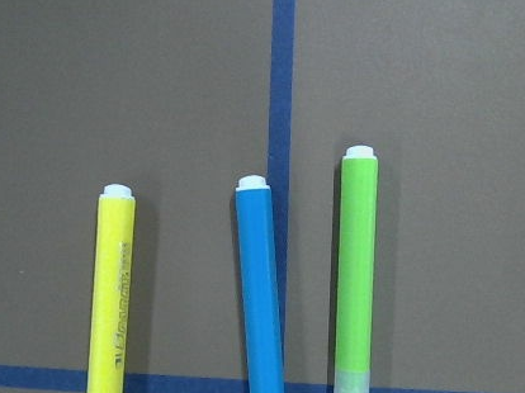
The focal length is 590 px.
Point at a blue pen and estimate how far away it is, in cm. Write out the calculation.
Pixel: (255, 222)
Endpoints: (246, 331), (279, 329)
Span in pixels = √((279 − 246)² + (331 − 329)²) = 33 px
Real span ≈ 1.4 cm
Distance = focal length × real span ÷ span in pixels = 590 × 1.4 ÷ 33 = 25.0 cm
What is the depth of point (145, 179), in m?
0.266
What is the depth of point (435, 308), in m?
0.265
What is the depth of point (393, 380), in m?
0.265
